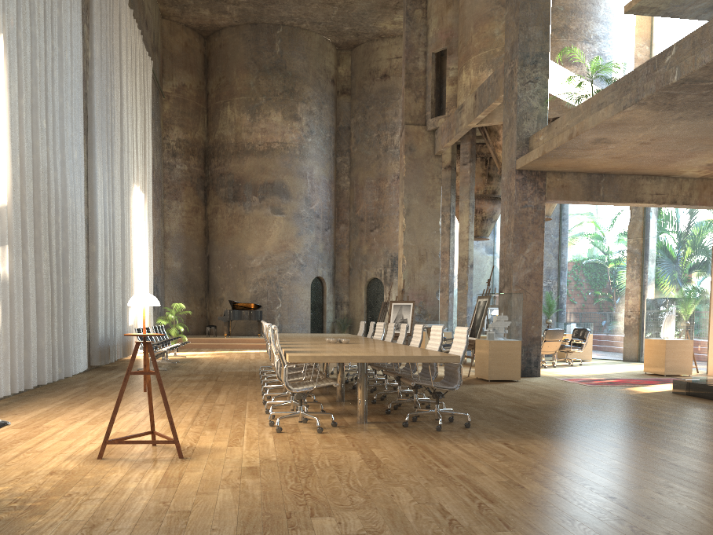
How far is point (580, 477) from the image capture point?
15.4 feet

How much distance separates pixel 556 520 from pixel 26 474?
3.55 meters

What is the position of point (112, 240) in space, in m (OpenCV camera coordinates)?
(-5.29, -0.57, 15.26)

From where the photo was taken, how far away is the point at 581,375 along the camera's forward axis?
1349 centimetres

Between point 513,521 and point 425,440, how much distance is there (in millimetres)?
2487

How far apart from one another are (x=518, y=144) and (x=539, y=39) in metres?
1.93

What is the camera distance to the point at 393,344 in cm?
881

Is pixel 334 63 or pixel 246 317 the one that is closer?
pixel 246 317

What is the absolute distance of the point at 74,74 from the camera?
12.4 metres

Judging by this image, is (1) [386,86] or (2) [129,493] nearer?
(2) [129,493]

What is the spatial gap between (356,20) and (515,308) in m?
34.0

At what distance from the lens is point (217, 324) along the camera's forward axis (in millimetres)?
26271

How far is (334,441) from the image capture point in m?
6.03

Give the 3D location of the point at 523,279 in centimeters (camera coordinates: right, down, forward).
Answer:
(313, 23, 1301)

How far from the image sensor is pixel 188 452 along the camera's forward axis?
17.9 feet

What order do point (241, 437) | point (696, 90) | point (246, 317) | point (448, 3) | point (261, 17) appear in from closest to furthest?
1. point (241, 437)
2. point (696, 90)
3. point (448, 3)
4. point (246, 317)
5. point (261, 17)

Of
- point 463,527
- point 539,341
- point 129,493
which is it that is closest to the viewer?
point 463,527

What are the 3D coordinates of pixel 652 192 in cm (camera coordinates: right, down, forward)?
(566, -140, 1350)

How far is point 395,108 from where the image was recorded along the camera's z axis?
27.0 m

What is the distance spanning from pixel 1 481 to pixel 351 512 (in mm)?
2405

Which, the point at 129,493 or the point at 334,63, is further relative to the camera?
the point at 334,63

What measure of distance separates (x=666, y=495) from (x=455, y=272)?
2305 cm

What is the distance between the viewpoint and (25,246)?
936cm
